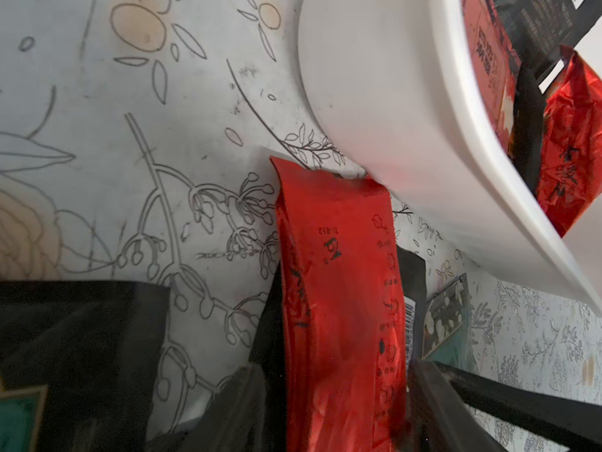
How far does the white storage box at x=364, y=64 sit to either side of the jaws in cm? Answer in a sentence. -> The side-to-side move that centers the gripper on the white storage box at x=364, y=64 is 1 cm to the right.
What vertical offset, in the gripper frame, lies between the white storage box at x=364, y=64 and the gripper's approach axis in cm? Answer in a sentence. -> According to the wrist camera, the white storage box at x=364, y=64 sits relative to the claw's center line at 7 cm up.
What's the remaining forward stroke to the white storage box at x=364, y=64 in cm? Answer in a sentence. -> The white storage box at x=364, y=64 lies ahead of the gripper tips, along the gripper axis, by 3 cm.
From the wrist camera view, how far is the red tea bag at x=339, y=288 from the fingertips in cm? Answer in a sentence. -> The red tea bag at x=339, y=288 lies roughly 2 cm from the fingertips.
